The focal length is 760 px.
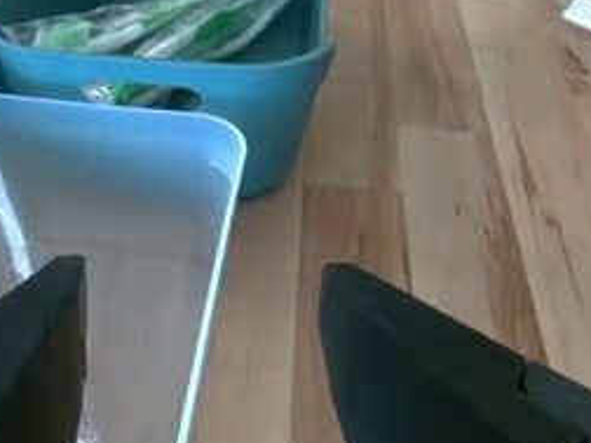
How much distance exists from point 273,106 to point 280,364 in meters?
0.094

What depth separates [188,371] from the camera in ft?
0.875

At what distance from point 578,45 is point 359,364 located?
1.303 ft

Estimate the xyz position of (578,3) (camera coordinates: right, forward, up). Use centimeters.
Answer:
(15.4, 45.8, 12.3)

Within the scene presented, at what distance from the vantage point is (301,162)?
35.7cm

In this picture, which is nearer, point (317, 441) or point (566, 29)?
point (317, 441)

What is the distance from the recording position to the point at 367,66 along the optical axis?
419mm

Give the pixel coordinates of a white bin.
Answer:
(90, 247)

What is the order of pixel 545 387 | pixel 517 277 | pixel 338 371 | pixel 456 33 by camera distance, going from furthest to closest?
pixel 456 33 > pixel 517 277 > pixel 338 371 > pixel 545 387

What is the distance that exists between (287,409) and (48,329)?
0.632 ft

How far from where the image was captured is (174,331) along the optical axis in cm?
27.9

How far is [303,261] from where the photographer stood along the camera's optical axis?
12.29 inches

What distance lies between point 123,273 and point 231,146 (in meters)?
0.071

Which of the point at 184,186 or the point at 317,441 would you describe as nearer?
the point at 317,441

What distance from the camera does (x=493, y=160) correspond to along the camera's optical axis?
14.54 inches

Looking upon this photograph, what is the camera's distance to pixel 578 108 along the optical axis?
404 mm

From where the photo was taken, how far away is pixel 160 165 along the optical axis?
28.4cm

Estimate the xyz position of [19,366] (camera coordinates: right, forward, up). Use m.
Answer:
(-0.026, 0.069, -0.014)
